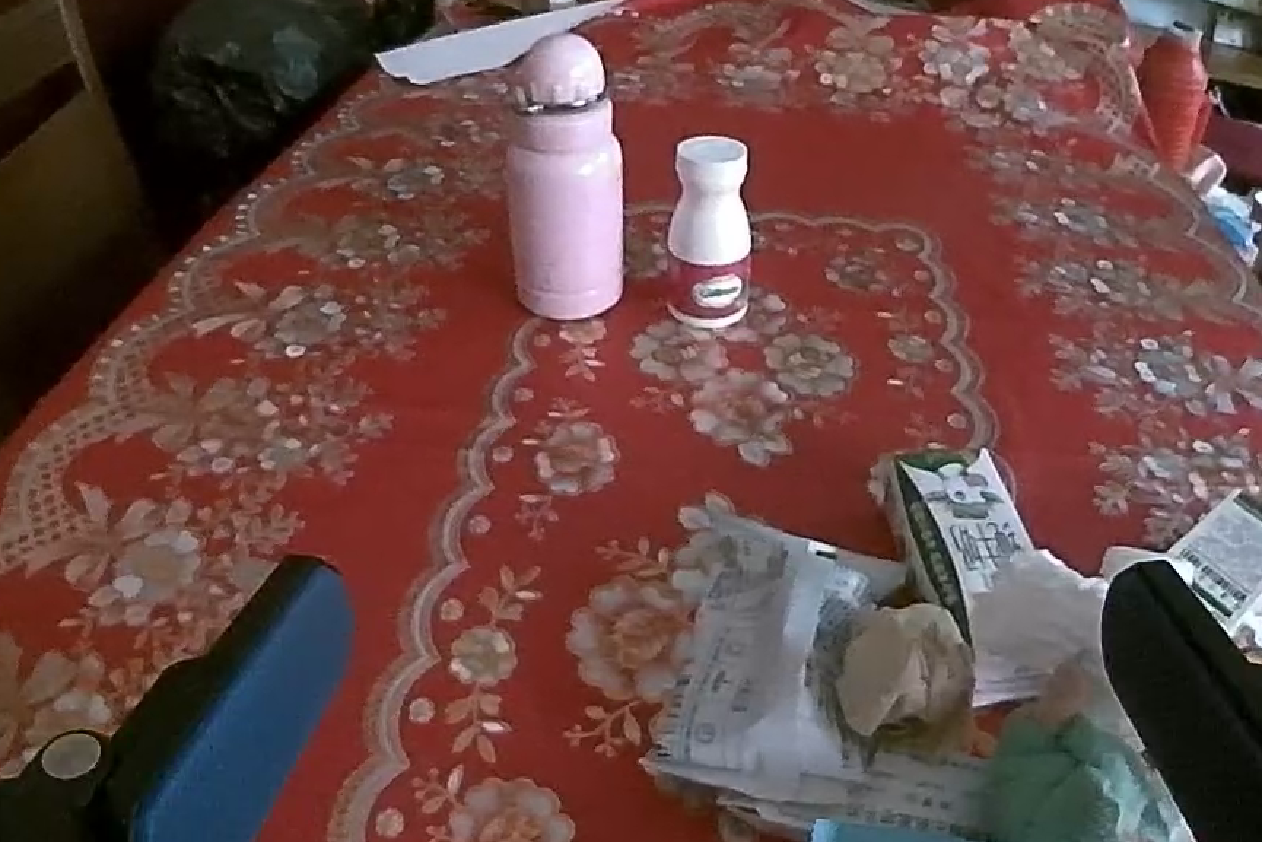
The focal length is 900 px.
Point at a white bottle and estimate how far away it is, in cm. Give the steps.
Pixel: (712, 234)
Edge pixels: (709, 134), (709, 329)
Size in the image = 329 − 134 = 195 px
True size ≈ 11.4 cm
Depth = focal length × true size / size in the image = 900 × 11.4 / 195 = 52.6 cm
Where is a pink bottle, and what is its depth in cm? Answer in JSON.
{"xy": [565, 194], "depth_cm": 49.4}
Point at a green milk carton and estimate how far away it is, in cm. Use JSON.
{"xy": [953, 530], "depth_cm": 36.1}
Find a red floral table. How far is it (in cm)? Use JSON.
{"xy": [391, 423], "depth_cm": 45.6}
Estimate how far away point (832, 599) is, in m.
0.343
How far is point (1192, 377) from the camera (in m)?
0.524
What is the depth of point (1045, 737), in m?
0.258
